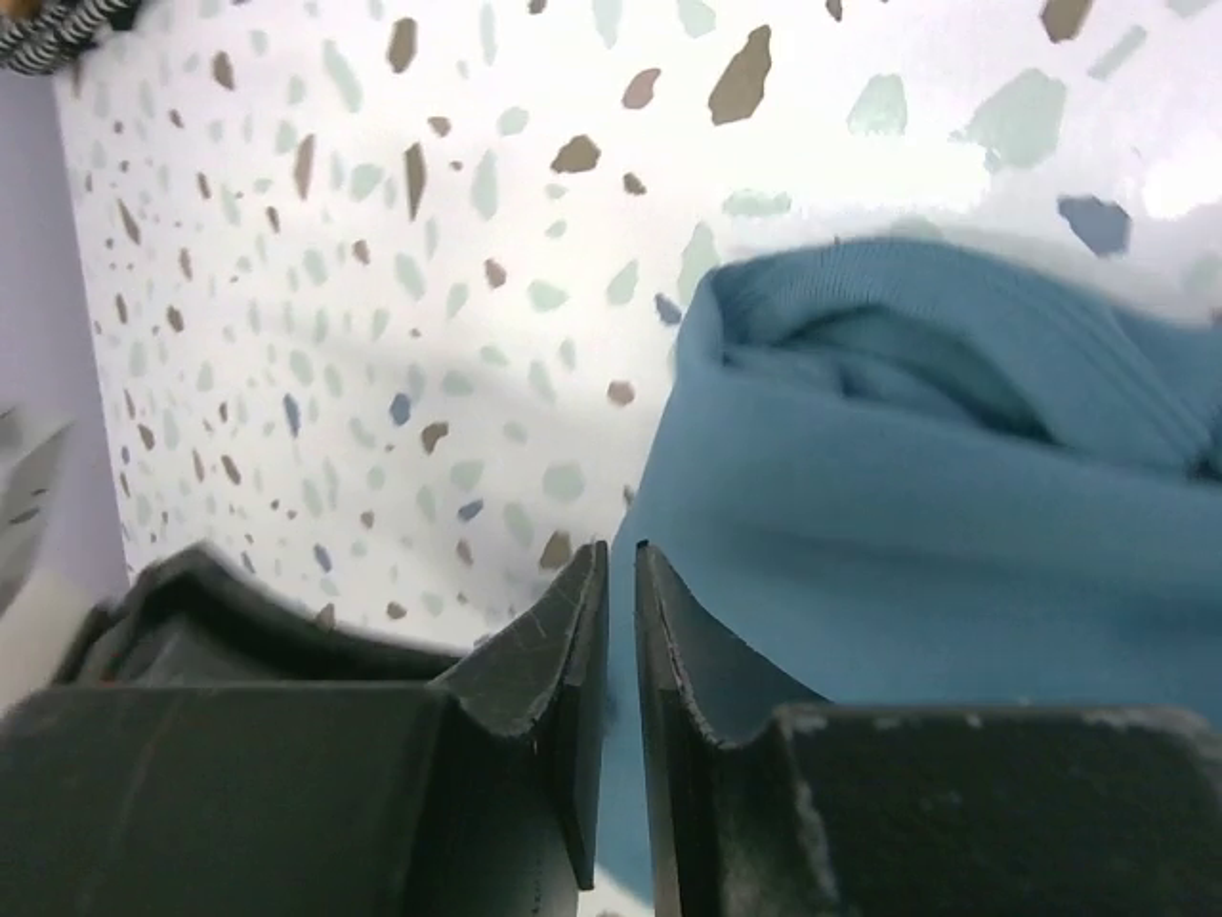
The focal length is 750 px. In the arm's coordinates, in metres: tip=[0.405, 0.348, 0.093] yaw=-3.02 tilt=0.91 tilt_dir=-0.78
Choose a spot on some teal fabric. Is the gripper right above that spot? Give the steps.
Teal fabric: pixel (917, 497)
Where the gripper would land: (734, 513)
Error right in the picture ≈ 0.043 m
Error up in the picture ≈ 0.010 m
Picture right, in the arm's axes = (cos(yaw), sin(yaw)) = (cos(-3.02), sin(-3.02)) = (-0.993, -0.121)
Picture up, in the arm's axes = (-sin(yaw), cos(yaw)) = (0.121, -0.993)
Move = error right × picture right + error up × picture up = 0.043 × (-0.993, -0.121) + 0.010 × (0.121, -0.993) = (-0.041, -0.015) m
New position = tip + move = (0.405, 0.348) + (-0.041, -0.015) = (0.364, 0.333) m
Length of the move = √((-0.041)² + (-0.015)²) = 0.044 m
Lined up (within 0.02 m)? 0.044 ≥ 0.02, so no
